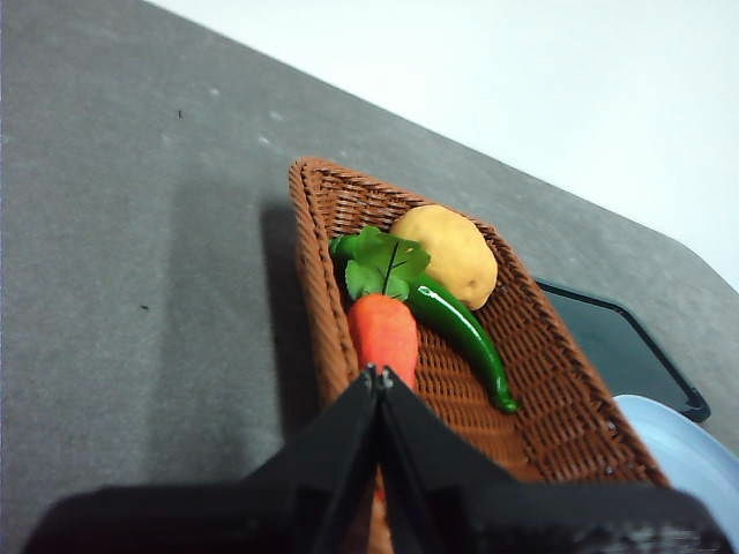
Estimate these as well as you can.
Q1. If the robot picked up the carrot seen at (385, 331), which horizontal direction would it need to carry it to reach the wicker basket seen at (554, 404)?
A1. right

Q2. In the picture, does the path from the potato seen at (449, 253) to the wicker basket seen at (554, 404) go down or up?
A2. down

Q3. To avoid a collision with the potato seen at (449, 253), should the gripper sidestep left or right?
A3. left

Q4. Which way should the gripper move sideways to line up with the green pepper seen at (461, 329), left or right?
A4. right

